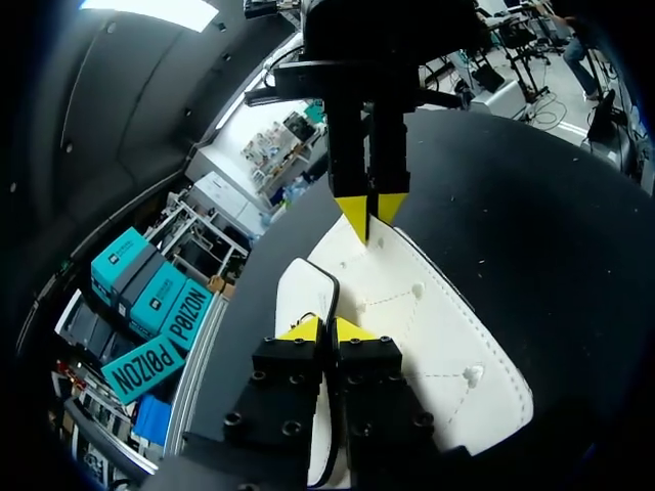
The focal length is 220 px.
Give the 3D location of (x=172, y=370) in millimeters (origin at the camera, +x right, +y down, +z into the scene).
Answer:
(-581, 478, 552)

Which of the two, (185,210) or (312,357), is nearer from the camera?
(312,357)

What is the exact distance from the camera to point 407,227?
0.694 ft

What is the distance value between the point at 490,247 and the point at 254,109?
5.262m

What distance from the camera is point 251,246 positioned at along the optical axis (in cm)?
365.6

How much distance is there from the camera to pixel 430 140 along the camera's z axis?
0.925 ft

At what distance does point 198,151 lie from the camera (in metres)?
3.990

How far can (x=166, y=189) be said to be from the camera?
372.2 centimetres

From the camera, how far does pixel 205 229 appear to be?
11.461ft

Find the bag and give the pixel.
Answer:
(439, 338)

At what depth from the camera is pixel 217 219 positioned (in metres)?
3.765

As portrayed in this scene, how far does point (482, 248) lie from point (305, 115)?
4626mm

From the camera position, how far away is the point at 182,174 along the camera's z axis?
4.146m

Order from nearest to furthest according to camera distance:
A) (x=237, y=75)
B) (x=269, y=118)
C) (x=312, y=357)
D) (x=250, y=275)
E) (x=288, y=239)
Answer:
(x=312, y=357), (x=288, y=239), (x=250, y=275), (x=237, y=75), (x=269, y=118)

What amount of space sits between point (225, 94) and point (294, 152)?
2.104m

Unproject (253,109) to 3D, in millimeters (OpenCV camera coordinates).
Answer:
(-1675, -3040, 4042)

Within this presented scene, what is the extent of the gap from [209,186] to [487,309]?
4601 millimetres
